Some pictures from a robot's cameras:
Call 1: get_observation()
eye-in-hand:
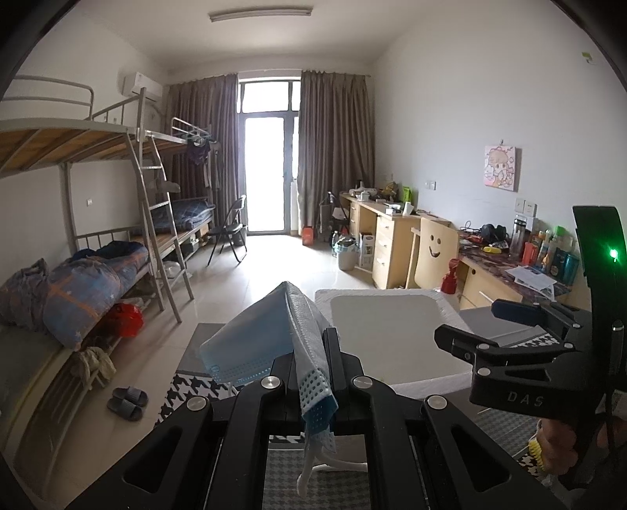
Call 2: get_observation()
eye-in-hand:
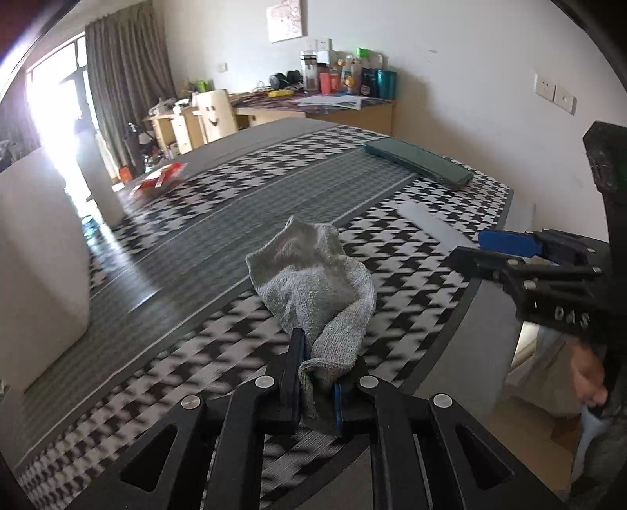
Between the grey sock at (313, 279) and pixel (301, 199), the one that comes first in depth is the grey sock at (313, 279).
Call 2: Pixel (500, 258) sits 0.11 metres from the camera.
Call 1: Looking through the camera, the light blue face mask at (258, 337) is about 0.14 metres away.
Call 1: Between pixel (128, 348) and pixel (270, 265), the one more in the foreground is pixel (128, 348).
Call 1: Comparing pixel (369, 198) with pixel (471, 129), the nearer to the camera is pixel (471, 129).
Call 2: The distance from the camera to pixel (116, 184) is 2.36 metres.
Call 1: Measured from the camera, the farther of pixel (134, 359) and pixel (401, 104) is pixel (401, 104).
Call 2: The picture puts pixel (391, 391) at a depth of 0.07 metres.
